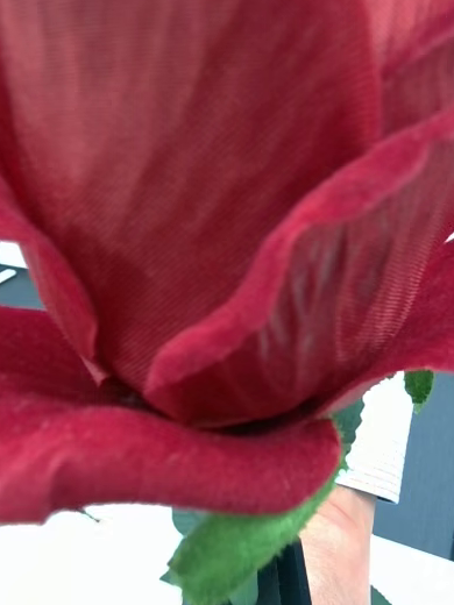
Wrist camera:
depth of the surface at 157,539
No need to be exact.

0.45 metres

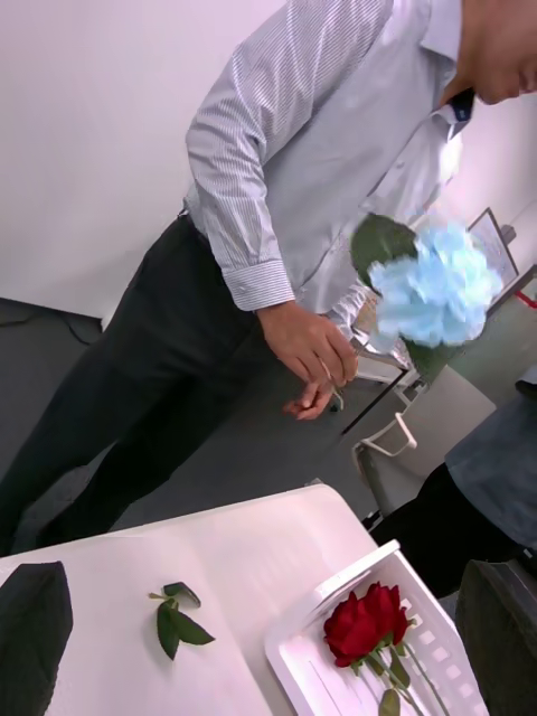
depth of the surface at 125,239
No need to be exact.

1.80 metres

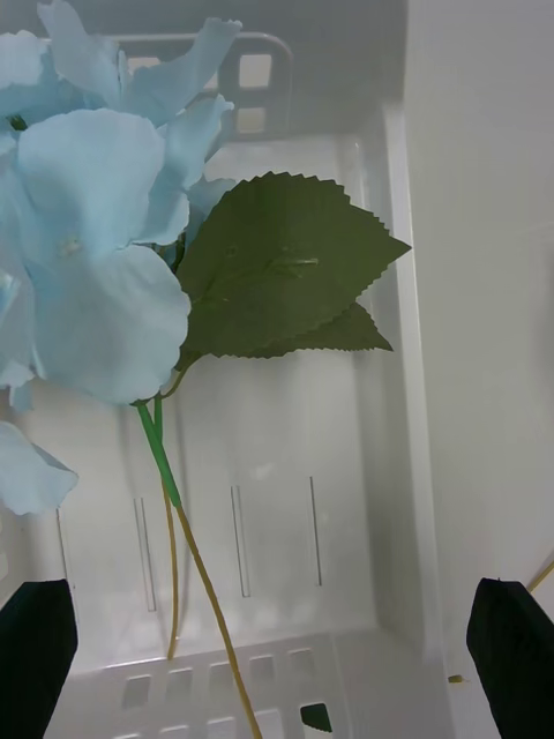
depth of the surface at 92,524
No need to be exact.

0.28 metres

